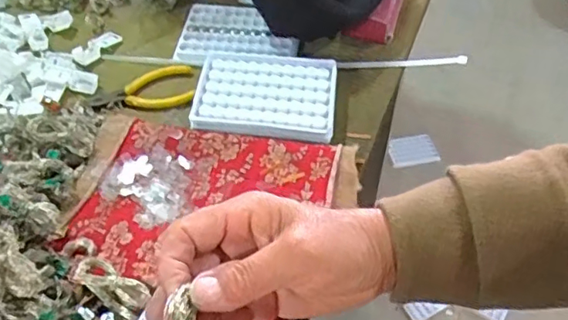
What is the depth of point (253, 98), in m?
0.517
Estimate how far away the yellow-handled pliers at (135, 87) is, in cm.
55.2
